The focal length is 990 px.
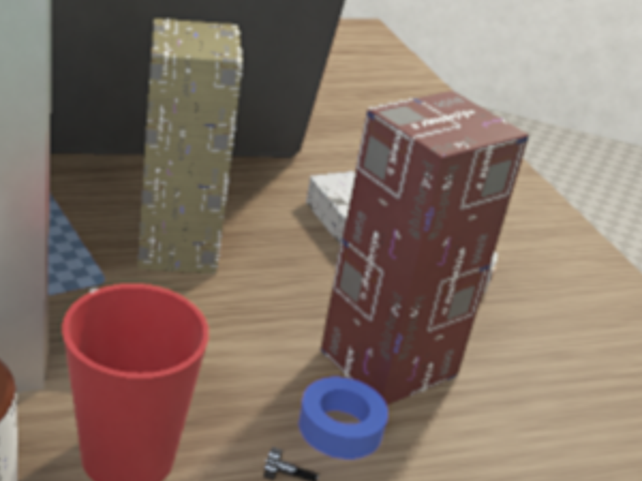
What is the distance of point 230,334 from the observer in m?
0.71

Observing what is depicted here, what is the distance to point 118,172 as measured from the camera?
34.40 inches

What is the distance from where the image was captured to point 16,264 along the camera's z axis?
0.57m

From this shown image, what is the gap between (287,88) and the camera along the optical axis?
86.8cm

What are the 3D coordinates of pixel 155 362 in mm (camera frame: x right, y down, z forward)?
(-101, 74, 594)

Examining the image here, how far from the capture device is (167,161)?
2.314 feet

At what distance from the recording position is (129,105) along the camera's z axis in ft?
2.79

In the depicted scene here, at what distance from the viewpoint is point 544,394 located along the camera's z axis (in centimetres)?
71.2

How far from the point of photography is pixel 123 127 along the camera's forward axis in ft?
2.86
